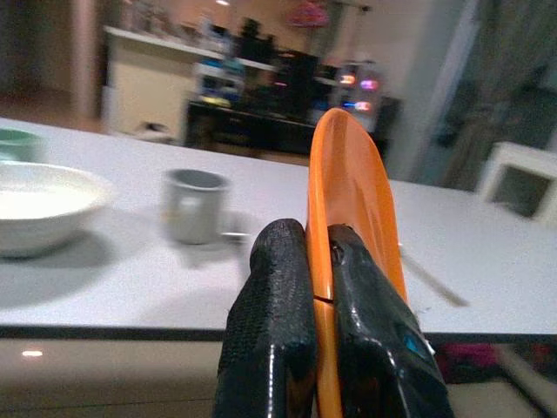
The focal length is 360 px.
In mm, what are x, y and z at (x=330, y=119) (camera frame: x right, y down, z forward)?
(19, -34, 136)

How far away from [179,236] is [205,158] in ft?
1.473

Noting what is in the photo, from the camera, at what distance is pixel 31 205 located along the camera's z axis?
15.65 inches

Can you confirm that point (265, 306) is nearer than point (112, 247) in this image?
Yes

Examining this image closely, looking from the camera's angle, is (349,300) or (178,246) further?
(178,246)

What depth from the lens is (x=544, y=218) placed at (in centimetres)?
119.8

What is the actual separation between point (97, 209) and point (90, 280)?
0.238ft

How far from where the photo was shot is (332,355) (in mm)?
62

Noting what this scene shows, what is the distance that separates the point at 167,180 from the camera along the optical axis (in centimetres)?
42.8

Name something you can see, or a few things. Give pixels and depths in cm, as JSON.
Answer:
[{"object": "plate", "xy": [348, 183], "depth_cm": 17.9}]

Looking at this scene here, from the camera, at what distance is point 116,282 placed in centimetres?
35.6

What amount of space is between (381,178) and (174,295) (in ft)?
0.812

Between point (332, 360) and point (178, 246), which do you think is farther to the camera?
point (178, 246)

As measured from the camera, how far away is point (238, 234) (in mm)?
499

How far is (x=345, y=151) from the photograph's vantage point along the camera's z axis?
0.563ft

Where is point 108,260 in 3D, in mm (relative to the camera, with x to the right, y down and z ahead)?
(-189, 57, 388)

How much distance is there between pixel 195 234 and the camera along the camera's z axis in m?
0.441

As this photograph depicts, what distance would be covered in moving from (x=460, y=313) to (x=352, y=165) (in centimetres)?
35.0
